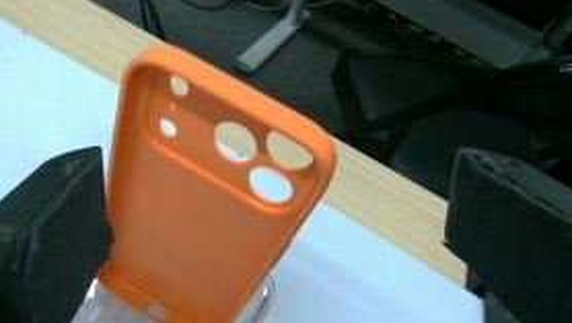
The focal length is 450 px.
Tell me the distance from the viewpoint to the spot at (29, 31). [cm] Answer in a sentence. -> The z-distance from the camera to the spot at (29, 31) is 36.0 cm.
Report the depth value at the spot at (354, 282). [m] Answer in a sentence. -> The distance from the camera to the spot at (354, 282) is 0.300 m.
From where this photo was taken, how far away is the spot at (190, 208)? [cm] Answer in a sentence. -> The z-distance from the camera to the spot at (190, 208) is 17.3 cm.
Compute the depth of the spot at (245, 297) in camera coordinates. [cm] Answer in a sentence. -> The camera sees the spot at (245, 297) at a depth of 19.5 cm.
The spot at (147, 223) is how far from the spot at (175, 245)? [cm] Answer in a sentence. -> Going straight from the spot at (175, 245) to the spot at (147, 223) covers 1.6 cm.
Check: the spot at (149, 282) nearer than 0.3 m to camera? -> yes
